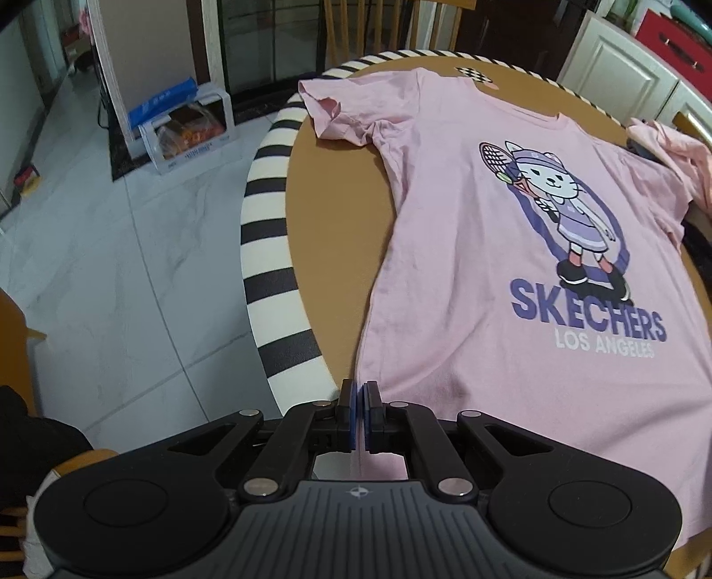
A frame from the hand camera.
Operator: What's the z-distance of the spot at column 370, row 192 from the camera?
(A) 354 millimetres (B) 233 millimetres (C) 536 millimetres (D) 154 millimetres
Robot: B
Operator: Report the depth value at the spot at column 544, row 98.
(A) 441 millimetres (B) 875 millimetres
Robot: A
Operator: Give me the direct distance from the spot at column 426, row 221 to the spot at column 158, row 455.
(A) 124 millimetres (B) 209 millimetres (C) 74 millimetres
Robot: B
